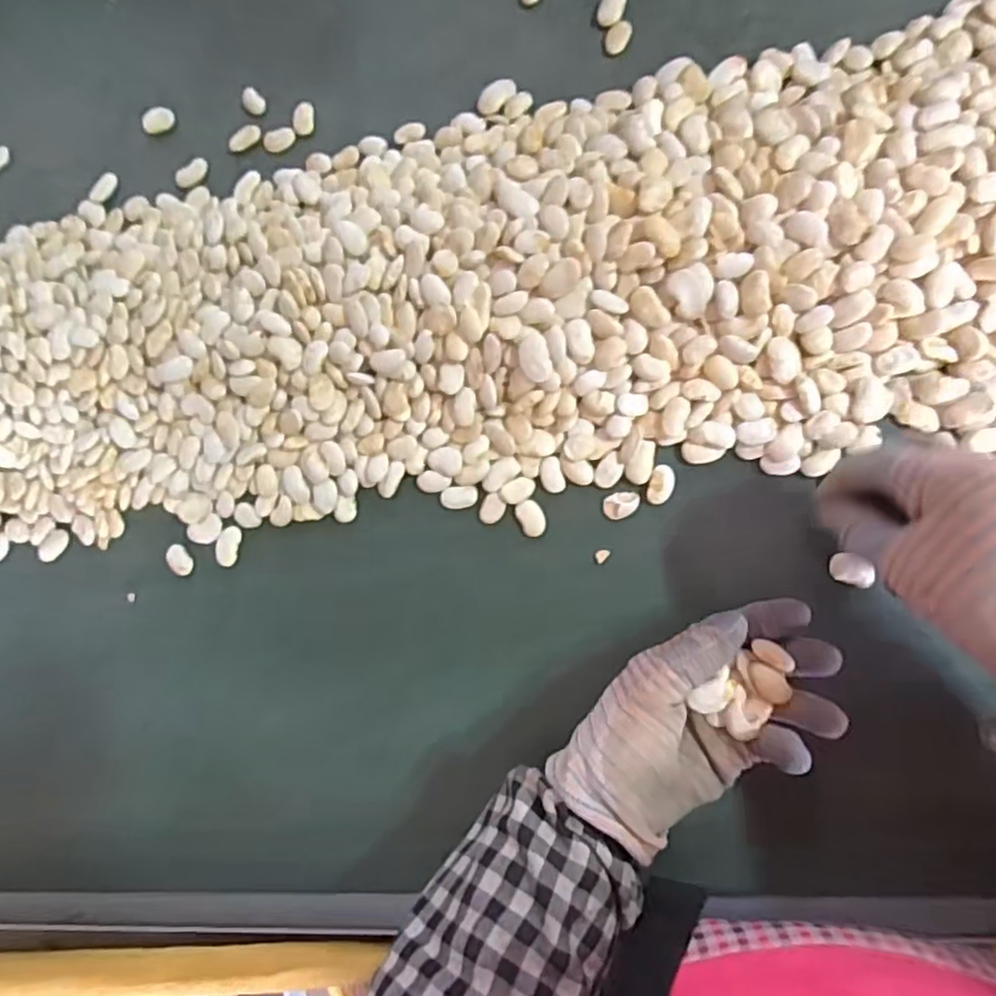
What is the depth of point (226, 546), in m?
0.456
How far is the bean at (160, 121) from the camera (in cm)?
49.5
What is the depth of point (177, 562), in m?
0.459
